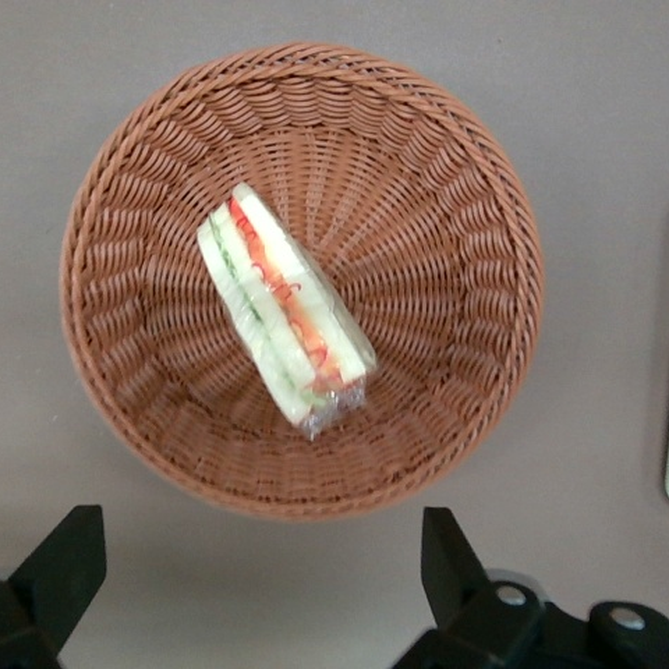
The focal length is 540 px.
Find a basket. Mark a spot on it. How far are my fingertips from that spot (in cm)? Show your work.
Where the fingertips would meet: at (267, 515), depth: about 16.3 cm
Basket: at (457, 347), depth: about 37.3 cm
Forward = object depth - fingertip depth = 37.3 - 16.3 = 21.0 cm
Right of the fingertips: about 11.6 cm
Down from the fingertips: about -4.8 cm
Total distance = sqrt(forward^2 + right^2 + down^2) = sqrt(21.0^2 + 11.6^2 + (-4.8)^2) = 24.5 cm
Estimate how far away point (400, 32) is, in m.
0.34
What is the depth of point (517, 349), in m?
0.33
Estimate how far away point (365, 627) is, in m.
0.46
